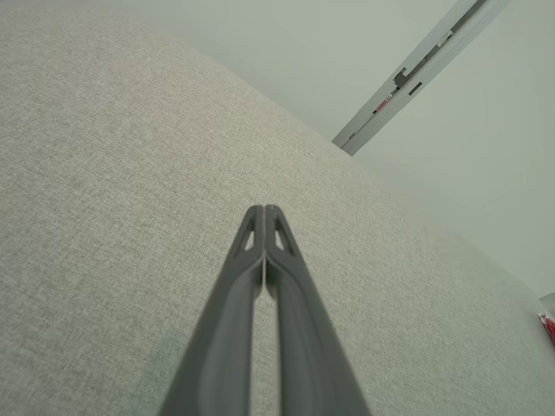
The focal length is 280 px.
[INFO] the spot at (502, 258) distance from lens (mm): 979
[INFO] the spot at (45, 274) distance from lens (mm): 132
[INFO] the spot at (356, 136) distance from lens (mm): 765
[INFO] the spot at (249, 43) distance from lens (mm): 641
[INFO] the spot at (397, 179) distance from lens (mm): 832
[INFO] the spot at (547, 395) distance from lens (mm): 344
